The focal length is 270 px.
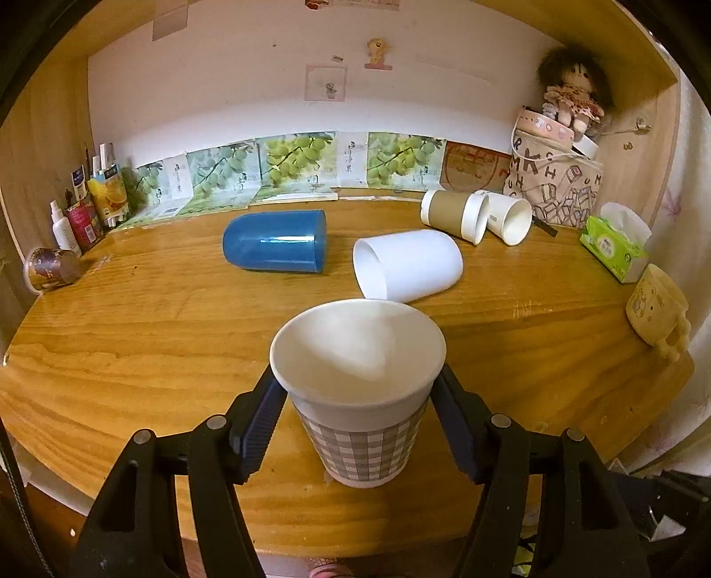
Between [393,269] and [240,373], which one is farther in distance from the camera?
[393,269]

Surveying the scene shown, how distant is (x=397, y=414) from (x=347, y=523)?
0.316 ft

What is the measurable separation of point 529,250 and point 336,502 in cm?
39.7

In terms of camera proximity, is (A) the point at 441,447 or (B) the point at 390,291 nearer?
(A) the point at 441,447

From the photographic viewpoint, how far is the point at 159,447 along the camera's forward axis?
62 millimetres

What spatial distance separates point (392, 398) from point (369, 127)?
495mm

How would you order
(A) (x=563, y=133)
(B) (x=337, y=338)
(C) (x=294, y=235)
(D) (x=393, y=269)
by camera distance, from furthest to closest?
(A) (x=563, y=133), (C) (x=294, y=235), (D) (x=393, y=269), (B) (x=337, y=338)

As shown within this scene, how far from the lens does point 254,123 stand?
0.406 meters

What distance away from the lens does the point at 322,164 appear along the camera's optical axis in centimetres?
48.1

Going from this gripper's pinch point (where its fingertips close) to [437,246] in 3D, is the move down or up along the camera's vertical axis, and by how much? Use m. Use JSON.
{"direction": "up", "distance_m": 0.081}

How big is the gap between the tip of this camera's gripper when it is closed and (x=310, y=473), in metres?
0.078

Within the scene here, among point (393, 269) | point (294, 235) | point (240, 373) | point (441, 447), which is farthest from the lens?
point (294, 235)

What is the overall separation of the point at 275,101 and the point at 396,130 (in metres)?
0.230

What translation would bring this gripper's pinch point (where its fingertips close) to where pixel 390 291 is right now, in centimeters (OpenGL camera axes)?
(2.9, 4.0, -9.2)

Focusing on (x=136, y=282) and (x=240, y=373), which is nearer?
(x=240, y=373)

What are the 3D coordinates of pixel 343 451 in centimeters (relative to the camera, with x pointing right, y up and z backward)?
(-0.5, -6.2, -9.8)

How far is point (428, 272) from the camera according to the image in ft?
0.770

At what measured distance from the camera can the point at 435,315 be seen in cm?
24.2

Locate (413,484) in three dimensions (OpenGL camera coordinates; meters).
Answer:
(0.035, -0.114, -0.135)

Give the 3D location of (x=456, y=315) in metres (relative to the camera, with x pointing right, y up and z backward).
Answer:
(0.095, -0.017, -0.244)

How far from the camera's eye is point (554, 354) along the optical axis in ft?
0.675

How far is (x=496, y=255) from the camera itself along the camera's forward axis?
329 millimetres

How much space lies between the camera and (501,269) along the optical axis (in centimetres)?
30.4

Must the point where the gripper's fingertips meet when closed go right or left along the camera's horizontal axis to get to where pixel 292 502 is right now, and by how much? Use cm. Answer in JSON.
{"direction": "left", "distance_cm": 3.7}

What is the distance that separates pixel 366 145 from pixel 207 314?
1.348ft

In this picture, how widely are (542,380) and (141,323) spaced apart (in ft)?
1.274

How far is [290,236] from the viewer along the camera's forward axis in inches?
9.70
